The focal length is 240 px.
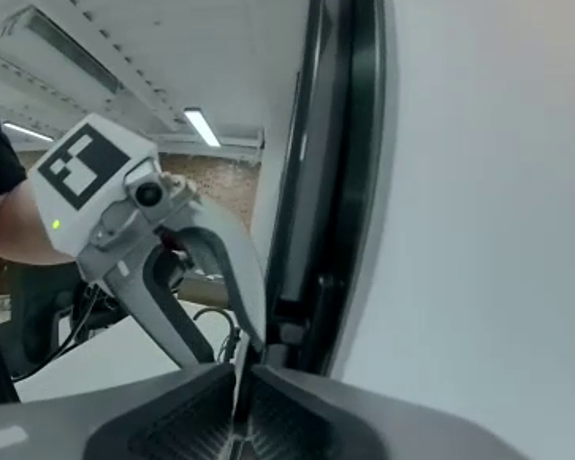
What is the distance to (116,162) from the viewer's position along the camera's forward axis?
0.131 meters

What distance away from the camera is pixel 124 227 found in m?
0.131

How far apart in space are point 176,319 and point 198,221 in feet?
0.223

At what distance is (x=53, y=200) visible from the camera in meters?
0.111

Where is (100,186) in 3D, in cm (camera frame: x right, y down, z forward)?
(-11.7, -3.0, 12.3)

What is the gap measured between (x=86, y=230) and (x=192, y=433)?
0.135 m

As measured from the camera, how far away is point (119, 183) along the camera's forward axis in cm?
12.8

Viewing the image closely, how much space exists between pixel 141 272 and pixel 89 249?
0.135 feet

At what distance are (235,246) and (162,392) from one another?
0.097 metres

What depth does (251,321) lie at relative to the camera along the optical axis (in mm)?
132

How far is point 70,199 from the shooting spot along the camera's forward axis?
0.375ft

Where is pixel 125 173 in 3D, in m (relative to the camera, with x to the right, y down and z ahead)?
(-0.101, -0.038, 0.130)

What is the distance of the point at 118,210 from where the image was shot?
0.433 feet

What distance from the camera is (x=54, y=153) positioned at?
12.0 cm

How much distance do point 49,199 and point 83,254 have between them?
44 mm

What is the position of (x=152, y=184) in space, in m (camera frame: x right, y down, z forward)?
(-0.085, -0.031, 0.138)

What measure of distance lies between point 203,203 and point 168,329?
8.7 centimetres

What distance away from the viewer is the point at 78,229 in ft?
0.377
